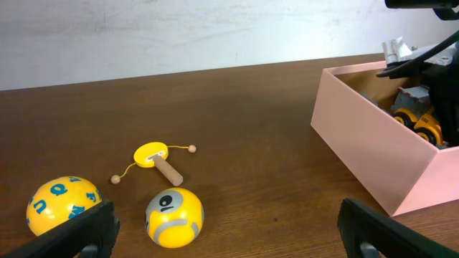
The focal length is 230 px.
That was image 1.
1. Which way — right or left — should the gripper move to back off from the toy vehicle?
left
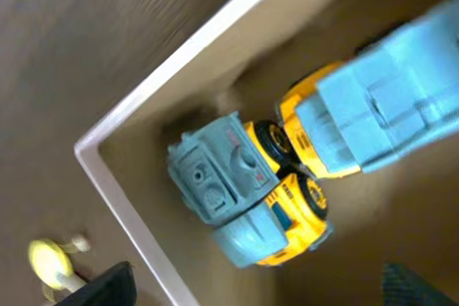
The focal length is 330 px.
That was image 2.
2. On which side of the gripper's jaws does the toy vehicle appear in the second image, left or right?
right
